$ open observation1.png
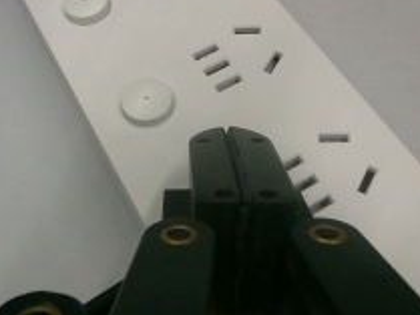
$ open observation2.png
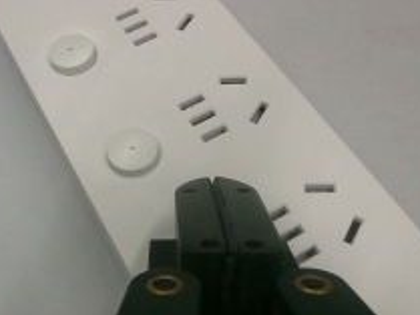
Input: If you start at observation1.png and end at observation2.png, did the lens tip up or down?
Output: Up.
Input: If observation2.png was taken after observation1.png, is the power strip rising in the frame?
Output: No.
